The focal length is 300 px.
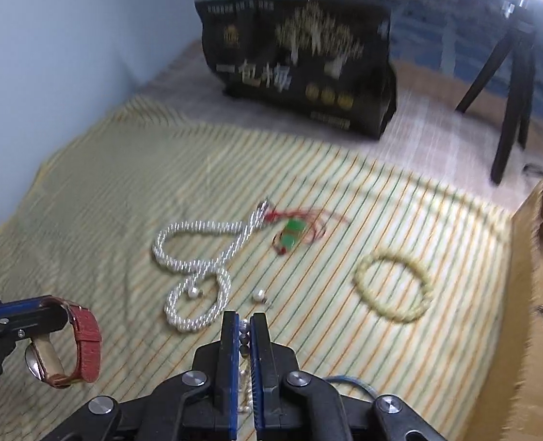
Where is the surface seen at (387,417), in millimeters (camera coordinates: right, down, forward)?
(30, 47, 57)

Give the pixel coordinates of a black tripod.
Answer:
[512,98]

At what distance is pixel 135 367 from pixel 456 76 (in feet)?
2.05

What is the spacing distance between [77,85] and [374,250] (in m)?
0.47

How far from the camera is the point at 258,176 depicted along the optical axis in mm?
288

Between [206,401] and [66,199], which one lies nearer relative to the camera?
[206,401]

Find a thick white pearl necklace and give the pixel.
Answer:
(197, 272)

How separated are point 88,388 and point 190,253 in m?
0.15

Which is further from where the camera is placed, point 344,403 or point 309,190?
point 309,190

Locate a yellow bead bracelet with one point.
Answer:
(392, 287)

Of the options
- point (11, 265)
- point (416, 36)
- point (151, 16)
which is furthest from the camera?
point (416, 36)

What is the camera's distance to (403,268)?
21.8 cm

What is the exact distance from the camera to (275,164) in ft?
0.97

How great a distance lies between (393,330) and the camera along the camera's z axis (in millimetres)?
190

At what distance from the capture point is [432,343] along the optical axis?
18.0 centimetres

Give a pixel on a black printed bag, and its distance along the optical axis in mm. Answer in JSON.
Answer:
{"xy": [298, 69], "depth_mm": 296}

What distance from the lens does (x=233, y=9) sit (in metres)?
0.28

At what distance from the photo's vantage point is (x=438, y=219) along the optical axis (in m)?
0.24

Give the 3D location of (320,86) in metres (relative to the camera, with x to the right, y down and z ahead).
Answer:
(0.055, -0.142, 0.293)

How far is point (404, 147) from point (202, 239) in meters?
0.23

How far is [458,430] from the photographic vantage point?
0.14m
